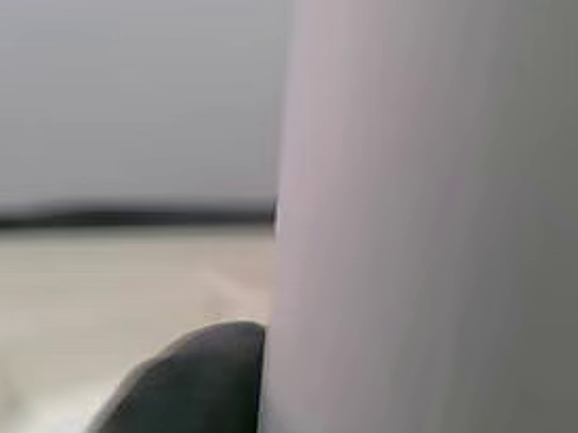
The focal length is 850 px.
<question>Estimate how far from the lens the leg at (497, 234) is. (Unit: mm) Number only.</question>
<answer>57</answer>
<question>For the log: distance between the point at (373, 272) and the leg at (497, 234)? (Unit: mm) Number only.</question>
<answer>9</answer>
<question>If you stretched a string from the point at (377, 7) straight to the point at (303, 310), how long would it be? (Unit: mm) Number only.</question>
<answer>23</answer>
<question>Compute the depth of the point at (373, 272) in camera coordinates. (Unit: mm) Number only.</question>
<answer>61</answer>
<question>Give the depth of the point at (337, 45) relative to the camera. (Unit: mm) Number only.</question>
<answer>61</answer>
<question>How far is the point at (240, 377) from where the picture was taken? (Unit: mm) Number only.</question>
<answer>73</answer>
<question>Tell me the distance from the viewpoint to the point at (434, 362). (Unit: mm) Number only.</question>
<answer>59</answer>
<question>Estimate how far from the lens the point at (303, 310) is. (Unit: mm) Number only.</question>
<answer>65</answer>
